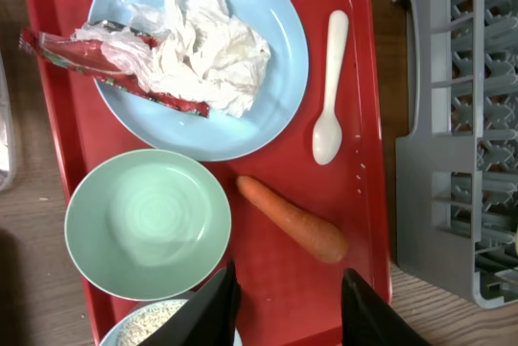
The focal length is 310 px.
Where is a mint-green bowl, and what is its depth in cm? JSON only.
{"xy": [148, 225], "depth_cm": 27.9}
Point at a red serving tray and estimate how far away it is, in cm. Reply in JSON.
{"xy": [291, 308], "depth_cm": 33.4}
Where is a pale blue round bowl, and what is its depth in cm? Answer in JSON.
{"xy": [218, 138], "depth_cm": 28.9}
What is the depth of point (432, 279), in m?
0.332
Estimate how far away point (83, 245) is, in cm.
23.8
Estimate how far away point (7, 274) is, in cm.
25.2
